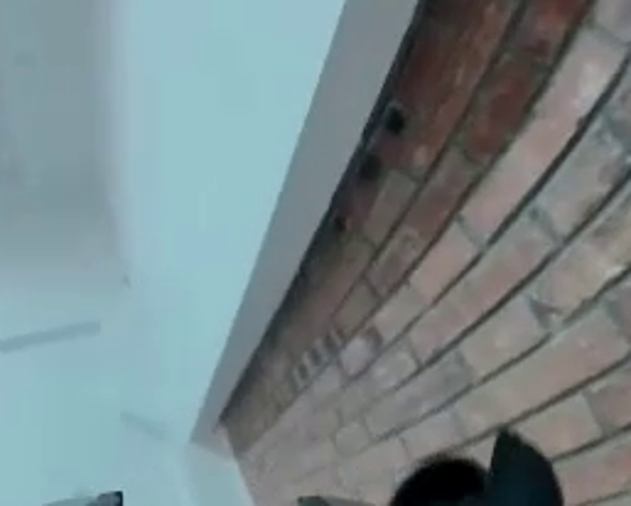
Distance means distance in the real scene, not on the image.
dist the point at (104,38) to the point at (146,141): 0.789 metres
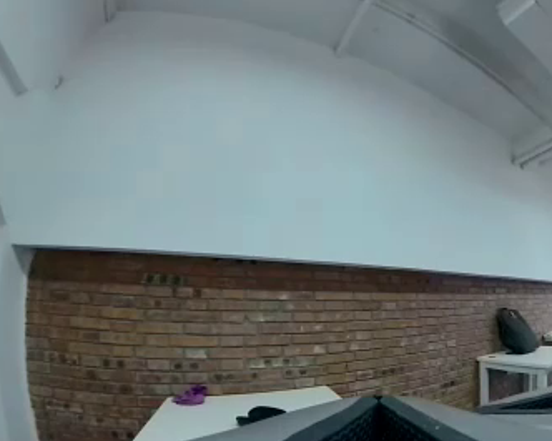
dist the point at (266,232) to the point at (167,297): 0.589 metres
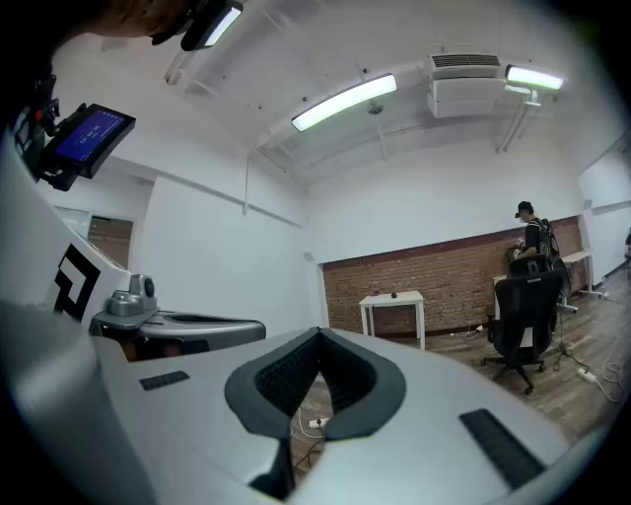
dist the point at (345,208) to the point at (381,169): 0.995 metres
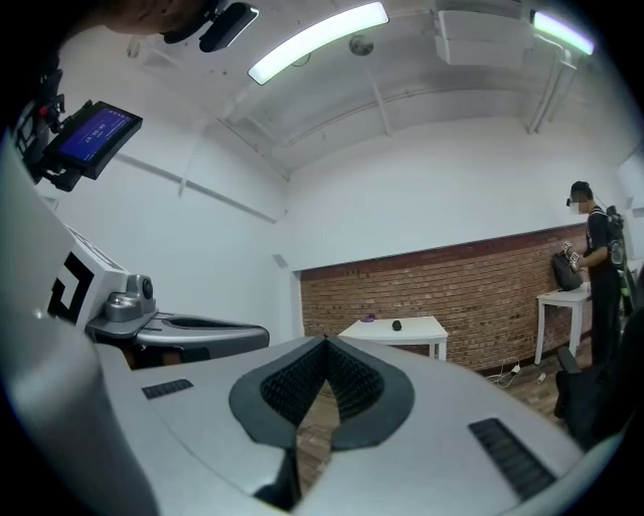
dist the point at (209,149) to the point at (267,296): 1.930 metres
